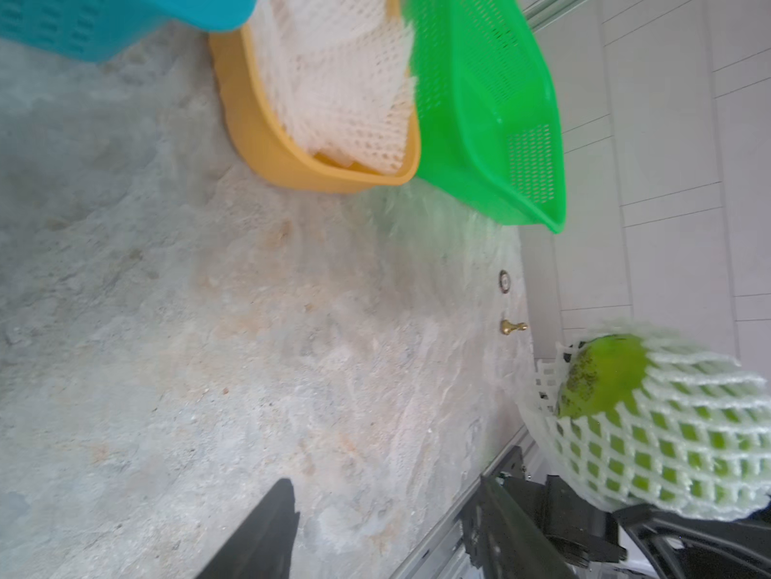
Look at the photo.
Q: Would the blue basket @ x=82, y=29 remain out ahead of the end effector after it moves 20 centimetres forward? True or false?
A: false
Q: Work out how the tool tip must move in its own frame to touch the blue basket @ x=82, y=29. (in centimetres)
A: 14.0 centimetres left, 12.7 centimetres up, 12.3 centimetres forward
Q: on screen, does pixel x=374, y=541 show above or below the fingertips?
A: below
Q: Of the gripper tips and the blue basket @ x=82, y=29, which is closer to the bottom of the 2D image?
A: the gripper tips
